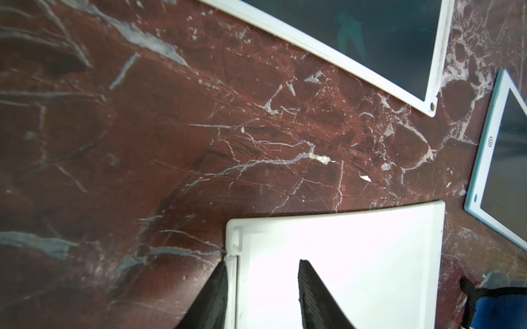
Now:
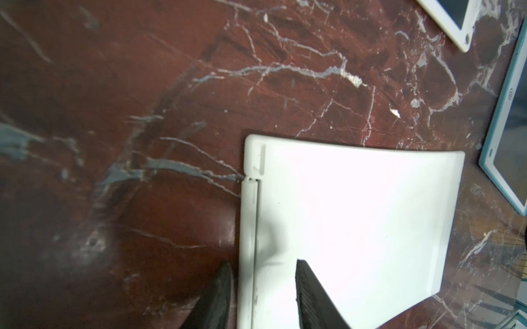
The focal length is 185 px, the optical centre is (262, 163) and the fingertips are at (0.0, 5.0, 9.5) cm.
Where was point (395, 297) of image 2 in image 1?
out of view
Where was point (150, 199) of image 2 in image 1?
[151, 278]
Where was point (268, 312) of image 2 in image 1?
out of view
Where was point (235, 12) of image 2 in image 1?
[218, 131]
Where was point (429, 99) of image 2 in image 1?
[400, 160]
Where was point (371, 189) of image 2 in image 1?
[346, 248]
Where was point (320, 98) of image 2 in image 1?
[292, 179]
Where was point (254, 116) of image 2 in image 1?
[235, 203]
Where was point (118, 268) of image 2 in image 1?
out of view
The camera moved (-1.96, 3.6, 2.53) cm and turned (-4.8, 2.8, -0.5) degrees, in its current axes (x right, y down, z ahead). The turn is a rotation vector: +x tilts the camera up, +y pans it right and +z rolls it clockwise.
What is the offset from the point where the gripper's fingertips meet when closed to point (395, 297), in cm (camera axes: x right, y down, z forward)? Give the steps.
Match in image 1: out of view, so can't triangulate
Depth by eye ≈ 17.9 cm
Right of the camera ≈ 12.9 cm
Down from the camera ≈ 12.2 cm
From the fingertips = (right, down, depth) − fingertips = (12.9, 12.2, 17.9) − (0.0, 5.0, 9.5) = (12.9, 7.2, 8.4) cm
If I closed now, would that point be between the fingertips? no
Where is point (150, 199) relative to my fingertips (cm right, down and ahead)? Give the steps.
Match in image 1: (151, 278)
Lens distortion: small, but non-square pixels can throw off triangulation
Depth by eye ≈ 7.8 cm
Right of the camera = (x − centre x) × depth / focal length = (150 − 262) × 7.8 / 185 = -4.7 cm
Down from the camera = (y − centre y) × depth / focal length = (199 − 163) × 7.8 / 185 = 1.5 cm
From the fingertips = (right, down, depth) − fingertips = (-4.7, 1.5, 7.8) − (0.0, 5.0, 9.5) = (-4.7, -3.5, -1.7) cm
If I closed now, would that point be between the fingertips? no
